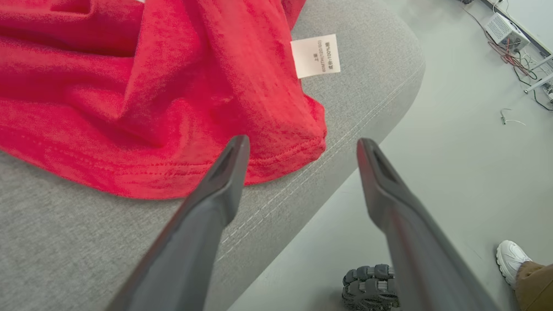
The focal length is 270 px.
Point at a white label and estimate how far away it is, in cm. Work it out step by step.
Pixel: (316, 56)
Opposite edges: (294, 59), (337, 52)
Size in pixels = √((337 - 294)² + (59 - 52)²) = 44 px
True size ≈ 3.0 cm
Distance = focal length × true size / size in pixels = 270 × 3.0 / 44 = 18.4 cm
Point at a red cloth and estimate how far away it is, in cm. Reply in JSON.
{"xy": [110, 85], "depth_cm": 13.6}
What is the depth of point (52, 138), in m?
0.122
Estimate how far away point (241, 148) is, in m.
0.095
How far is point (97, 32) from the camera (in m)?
0.131
